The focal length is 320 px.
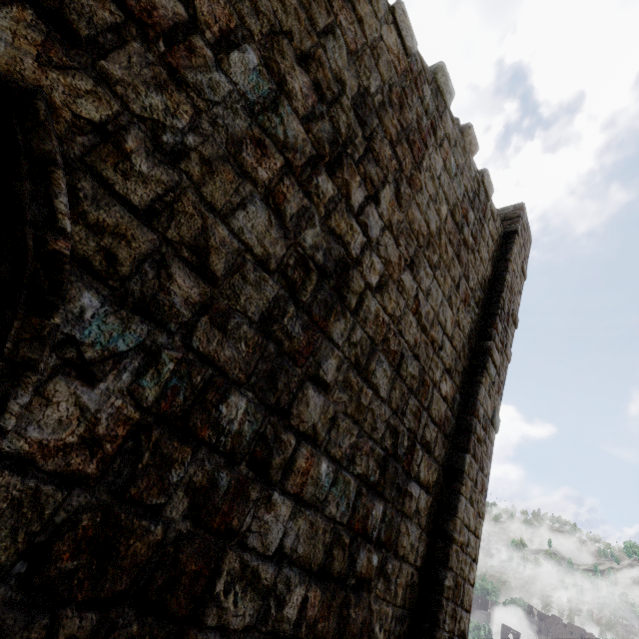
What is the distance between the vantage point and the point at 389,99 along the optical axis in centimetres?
436

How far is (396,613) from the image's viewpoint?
3959 mm

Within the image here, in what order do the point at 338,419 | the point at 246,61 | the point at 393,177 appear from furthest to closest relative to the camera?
1. the point at 393,177
2. the point at 338,419
3. the point at 246,61

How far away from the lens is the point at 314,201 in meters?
3.25

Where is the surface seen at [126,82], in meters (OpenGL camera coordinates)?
(-1.21, 1.49, -2.01)

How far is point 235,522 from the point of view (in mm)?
2432

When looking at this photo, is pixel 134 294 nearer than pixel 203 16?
Yes

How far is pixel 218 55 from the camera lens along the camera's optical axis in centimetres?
247

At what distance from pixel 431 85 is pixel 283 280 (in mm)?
4845

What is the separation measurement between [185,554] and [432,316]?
14.4ft

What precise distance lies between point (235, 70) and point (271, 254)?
4.85 ft

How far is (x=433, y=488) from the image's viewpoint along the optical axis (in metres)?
4.89

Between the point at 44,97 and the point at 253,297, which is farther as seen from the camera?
the point at 253,297

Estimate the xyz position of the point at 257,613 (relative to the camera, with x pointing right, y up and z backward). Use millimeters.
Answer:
(-494, -2330, -2531)

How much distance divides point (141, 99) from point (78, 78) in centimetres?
33

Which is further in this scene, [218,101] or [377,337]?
[377,337]

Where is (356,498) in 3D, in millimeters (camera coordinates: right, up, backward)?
(413, -1976, -3523)

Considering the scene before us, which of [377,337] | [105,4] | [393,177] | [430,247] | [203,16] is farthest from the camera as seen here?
[430,247]

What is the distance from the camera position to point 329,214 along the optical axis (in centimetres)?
343

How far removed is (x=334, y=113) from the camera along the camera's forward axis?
11.5ft

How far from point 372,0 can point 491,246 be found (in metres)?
5.26

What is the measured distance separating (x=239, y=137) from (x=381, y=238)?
85.6 inches

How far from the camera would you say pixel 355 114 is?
379cm
